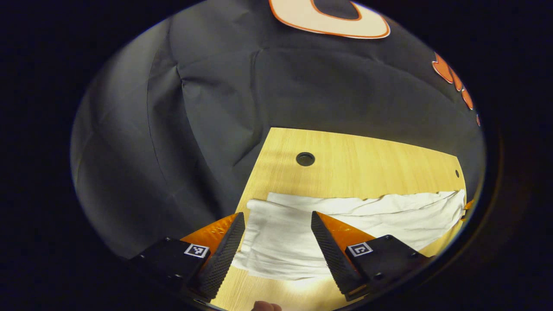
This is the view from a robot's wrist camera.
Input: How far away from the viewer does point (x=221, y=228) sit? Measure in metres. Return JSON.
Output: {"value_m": 0.099}
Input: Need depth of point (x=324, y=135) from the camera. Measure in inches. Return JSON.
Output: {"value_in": 18.7}
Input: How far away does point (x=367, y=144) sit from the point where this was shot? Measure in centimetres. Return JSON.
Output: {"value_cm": 42.7}
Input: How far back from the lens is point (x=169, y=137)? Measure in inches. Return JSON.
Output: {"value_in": 12.5}
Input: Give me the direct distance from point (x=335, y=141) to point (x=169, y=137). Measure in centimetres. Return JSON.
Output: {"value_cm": 54.7}
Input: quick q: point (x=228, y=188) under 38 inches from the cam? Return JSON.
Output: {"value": true}
